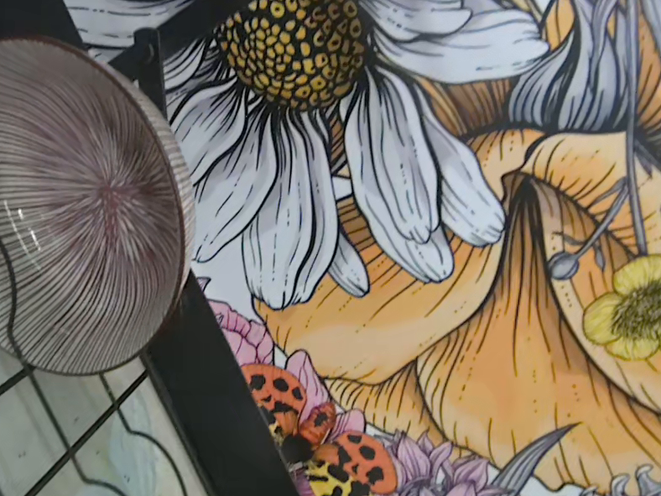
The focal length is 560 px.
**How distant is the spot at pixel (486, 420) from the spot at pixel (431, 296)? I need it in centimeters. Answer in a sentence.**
It comes to 8.8cm.

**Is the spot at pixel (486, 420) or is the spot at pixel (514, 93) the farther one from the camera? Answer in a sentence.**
It would be the spot at pixel (486, 420).

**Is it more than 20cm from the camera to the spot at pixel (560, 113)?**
yes

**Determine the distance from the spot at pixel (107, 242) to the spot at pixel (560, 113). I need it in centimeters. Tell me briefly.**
Roughly 24.1cm in a straight line.

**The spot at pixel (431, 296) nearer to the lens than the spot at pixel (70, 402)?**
no

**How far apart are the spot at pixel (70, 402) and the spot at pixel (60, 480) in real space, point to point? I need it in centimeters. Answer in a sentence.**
My estimate is 3.1cm.

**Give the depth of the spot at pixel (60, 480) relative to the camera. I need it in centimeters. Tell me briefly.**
21.0cm from the camera.

